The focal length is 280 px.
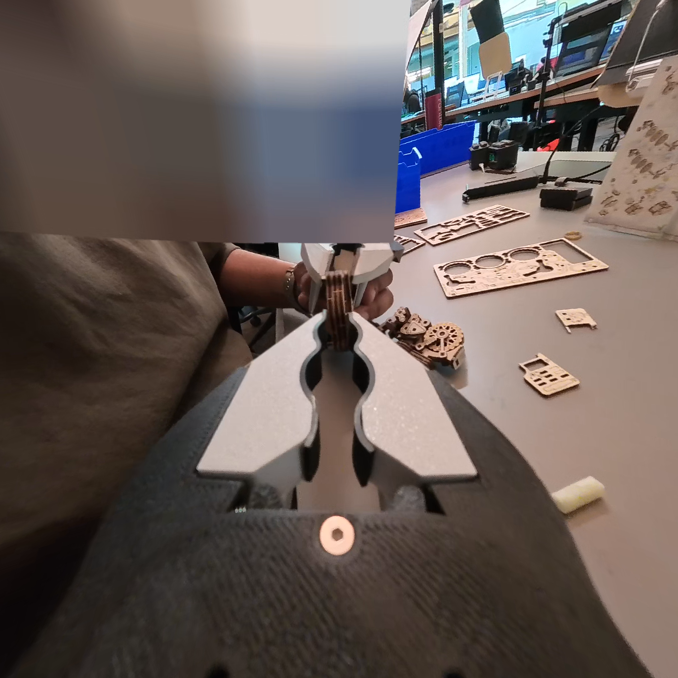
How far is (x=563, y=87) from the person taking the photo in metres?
1.917

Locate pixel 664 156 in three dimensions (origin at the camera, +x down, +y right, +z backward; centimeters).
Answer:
(-19.7, 35.2, -30.7)

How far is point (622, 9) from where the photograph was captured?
144.8 cm

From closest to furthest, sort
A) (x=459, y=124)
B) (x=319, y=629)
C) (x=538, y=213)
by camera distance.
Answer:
1. (x=319, y=629)
2. (x=538, y=213)
3. (x=459, y=124)

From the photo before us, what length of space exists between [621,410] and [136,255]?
1.187 feet

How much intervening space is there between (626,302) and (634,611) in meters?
0.247

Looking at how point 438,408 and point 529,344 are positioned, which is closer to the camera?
point 438,408

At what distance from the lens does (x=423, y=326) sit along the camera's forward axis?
26.8cm

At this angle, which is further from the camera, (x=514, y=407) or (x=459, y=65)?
(x=459, y=65)

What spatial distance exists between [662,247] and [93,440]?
0.531 meters

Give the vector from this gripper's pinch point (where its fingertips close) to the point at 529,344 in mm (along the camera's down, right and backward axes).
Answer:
(20, 168, -98)

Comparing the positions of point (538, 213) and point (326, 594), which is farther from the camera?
point (538, 213)

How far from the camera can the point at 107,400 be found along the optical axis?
0.552ft

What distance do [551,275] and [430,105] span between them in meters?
1.104

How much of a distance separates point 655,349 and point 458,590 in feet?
0.919

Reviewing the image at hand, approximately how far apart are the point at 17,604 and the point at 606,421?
318 mm

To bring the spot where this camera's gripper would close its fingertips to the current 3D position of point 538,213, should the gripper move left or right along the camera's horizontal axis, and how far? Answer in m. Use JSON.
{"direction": "right", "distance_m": 0.326}

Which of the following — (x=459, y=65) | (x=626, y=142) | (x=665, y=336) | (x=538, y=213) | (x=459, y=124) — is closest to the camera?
(x=665, y=336)

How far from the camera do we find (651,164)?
31.7 centimetres

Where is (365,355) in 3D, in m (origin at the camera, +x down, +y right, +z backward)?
(0.006, 0.009, -0.101)

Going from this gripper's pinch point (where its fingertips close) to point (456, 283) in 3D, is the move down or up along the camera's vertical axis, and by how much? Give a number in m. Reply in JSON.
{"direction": "up", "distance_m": 0.057}

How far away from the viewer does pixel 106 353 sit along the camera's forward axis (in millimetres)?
178

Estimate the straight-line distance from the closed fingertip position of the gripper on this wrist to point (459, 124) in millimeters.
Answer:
1049

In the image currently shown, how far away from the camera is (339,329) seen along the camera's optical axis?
0.475ft

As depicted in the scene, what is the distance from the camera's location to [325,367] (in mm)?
300

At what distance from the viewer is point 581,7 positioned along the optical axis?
1.498 meters

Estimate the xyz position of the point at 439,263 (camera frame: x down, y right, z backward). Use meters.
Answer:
(-0.111, 0.148, -0.418)
